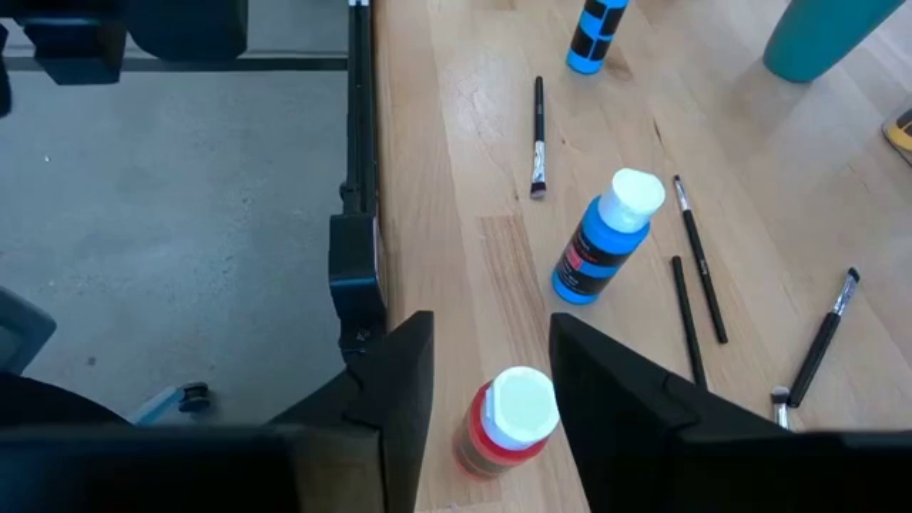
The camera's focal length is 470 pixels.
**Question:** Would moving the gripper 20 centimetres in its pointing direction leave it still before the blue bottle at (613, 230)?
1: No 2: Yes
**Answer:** 1

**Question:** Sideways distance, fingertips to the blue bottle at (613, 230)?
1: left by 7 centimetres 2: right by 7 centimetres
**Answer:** 2

